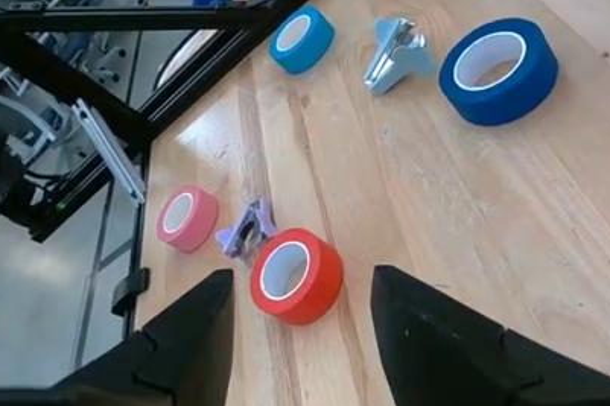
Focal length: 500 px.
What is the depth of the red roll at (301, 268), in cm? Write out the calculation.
Real size ≈ 5.6 cm
Edges: (277, 316), (317, 238)
Size in pixels = √((317 − 277)² + (316 − 238)²) = 88 px
Depth = focal length × real size / size in pixels = 500 × 5.6 / 88 = 31.8 cm
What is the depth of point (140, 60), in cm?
362.2
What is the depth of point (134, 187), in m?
0.60
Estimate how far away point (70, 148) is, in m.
3.66
